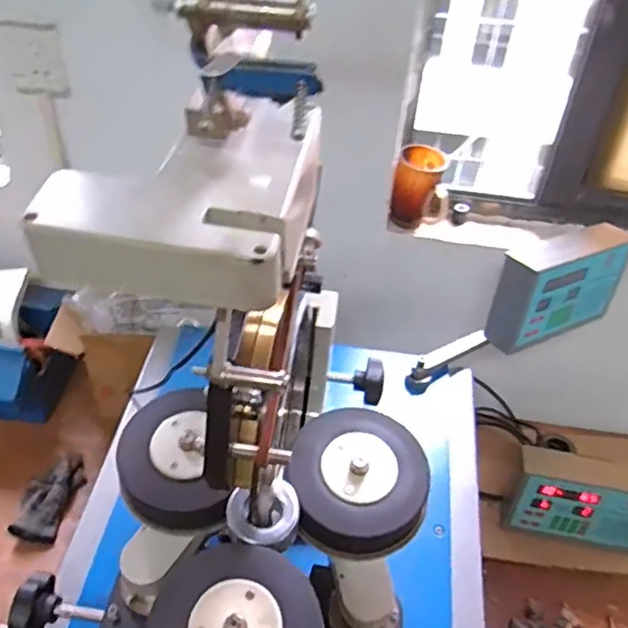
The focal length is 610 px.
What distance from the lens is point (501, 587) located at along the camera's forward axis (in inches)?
37.64

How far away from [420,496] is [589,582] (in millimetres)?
580

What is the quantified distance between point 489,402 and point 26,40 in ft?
3.284

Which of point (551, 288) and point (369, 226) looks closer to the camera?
point (551, 288)

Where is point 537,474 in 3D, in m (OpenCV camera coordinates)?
(0.337, 0.241, 0.920)

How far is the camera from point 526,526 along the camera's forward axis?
1.000 meters

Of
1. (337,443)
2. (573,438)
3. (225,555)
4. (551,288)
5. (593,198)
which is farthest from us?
(573,438)

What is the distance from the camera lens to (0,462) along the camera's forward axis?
1081 mm

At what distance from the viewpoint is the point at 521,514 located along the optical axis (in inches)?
38.38

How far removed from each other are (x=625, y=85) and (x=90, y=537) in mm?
970

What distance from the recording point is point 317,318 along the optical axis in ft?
2.405

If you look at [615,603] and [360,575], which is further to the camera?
[615,603]

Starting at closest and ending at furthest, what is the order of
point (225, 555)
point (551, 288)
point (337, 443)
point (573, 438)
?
point (225, 555) < point (337, 443) < point (551, 288) < point (573, 438)

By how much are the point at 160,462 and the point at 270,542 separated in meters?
0.127

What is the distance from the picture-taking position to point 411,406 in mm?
909

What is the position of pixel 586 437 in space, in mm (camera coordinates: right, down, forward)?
(510, 230, 1141)

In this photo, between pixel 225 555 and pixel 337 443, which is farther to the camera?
pixel 337 443

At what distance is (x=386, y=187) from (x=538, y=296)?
29.2cm

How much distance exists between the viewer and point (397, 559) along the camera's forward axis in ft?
2.813

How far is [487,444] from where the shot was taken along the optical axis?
1178 mm

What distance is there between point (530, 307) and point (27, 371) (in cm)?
78.2

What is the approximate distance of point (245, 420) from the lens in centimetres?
50.8

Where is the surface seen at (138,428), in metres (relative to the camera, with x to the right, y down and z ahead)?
(-0.168, 0.109, 0.583)
